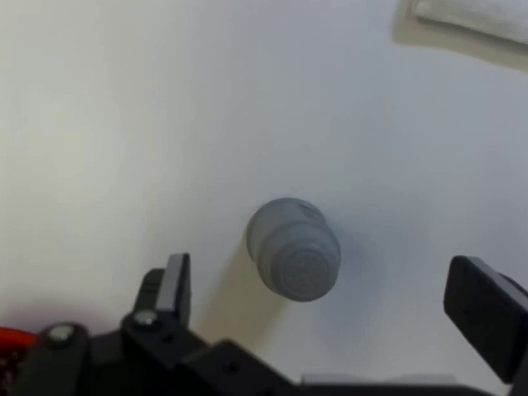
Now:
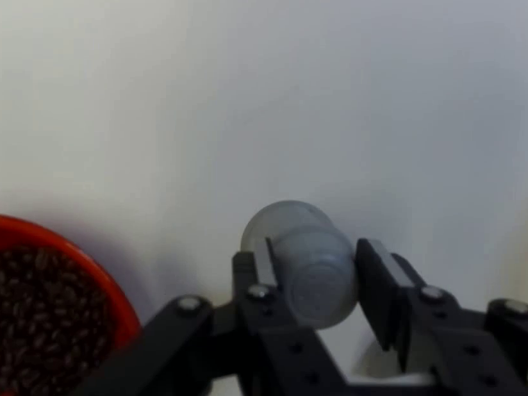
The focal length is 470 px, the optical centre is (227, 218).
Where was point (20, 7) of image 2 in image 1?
[27, 111]
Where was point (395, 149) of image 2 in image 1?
[403, 239]
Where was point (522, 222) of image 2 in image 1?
out of view
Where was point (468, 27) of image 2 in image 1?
[470, 121]
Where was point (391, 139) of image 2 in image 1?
[398, 229]
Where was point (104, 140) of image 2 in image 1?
[111, 236]
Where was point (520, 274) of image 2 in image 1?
out of view
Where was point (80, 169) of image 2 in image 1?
[87, 265]
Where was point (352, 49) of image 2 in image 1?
[356, 144]
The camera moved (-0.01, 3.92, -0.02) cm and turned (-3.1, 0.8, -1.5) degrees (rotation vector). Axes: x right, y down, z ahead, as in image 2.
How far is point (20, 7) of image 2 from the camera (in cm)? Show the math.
Same point in image 1: (27, 111)
Lens distortion: small
With the camera's turn undone = (27, 111) rotated by (3.1, -0.8, 1.5) degrees = (20, 78)
Shift in y = 78 - 7 = 71 px
Pixels from centre = 78 - 218 = -140 px
Depth = (focal length × move down - pixels from centre × move ahead) / shift = (470 × 3.92 - (-140) × (-0.02)) / 71 = (1842.4 - 2.8) / 71 = 1839.6 / 71 = 25.9 cm
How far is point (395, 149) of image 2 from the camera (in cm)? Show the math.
Same point in image 1: (403, 239)
Lens distortion: small
With the camera's turn undone = (403, 239) rotated by (3.1, -0.8, 1.5) degrees = (395, 218)
Shift in y = 218 - 149 = 69 px
Pixels from centre = 218 - 218 = 0 px
Depth = (focal length × move down - pixels from centre × move ahead) / shift = (470 × 3.92 - 0 × (-0.02)) / 69 = (1842.4 - 0) / 69 = 1842.4 / 69 = 26.7 cm
